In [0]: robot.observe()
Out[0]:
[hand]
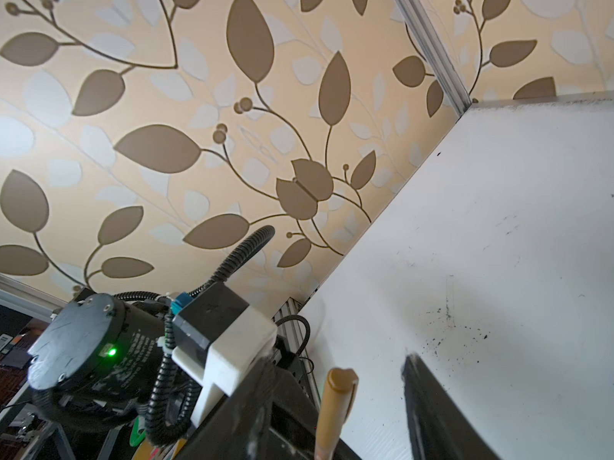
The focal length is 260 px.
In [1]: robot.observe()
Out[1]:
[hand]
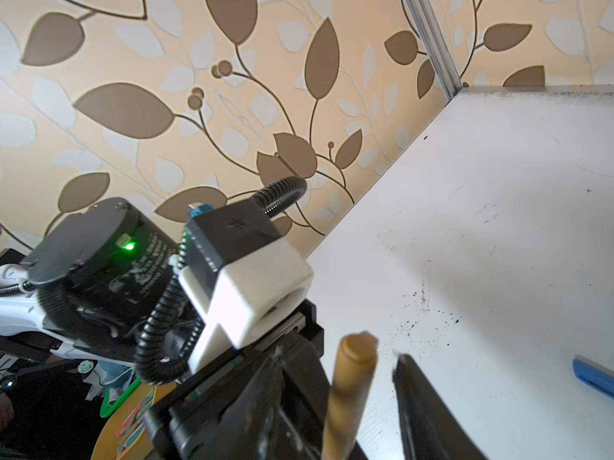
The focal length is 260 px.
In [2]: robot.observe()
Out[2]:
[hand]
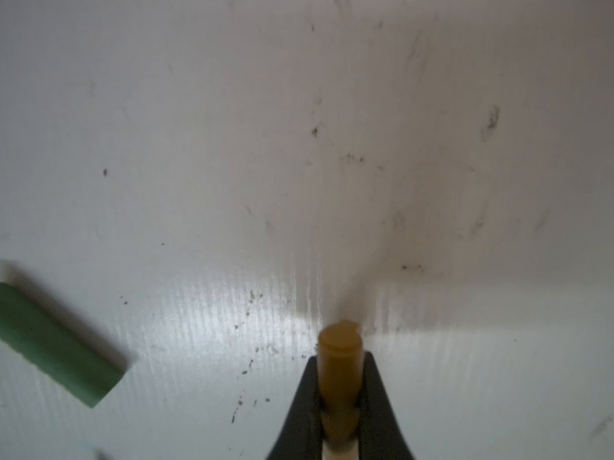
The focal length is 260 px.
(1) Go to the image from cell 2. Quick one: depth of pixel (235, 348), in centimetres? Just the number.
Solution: 11
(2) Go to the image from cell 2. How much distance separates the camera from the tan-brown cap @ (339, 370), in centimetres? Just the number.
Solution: 8
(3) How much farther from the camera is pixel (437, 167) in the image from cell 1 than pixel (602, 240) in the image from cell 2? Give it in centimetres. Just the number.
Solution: 45
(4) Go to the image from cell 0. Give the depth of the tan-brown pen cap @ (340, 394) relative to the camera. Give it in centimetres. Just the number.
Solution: 11
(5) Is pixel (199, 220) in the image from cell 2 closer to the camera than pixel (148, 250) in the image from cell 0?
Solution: Yes.
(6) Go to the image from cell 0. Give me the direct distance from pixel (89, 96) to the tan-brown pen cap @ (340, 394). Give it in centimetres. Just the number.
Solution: 68
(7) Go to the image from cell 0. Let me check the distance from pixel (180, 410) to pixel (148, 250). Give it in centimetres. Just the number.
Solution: 53
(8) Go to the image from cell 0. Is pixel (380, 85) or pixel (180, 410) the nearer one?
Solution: pixel (180, 410)
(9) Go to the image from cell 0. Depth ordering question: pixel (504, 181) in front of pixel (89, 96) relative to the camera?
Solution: Yes.
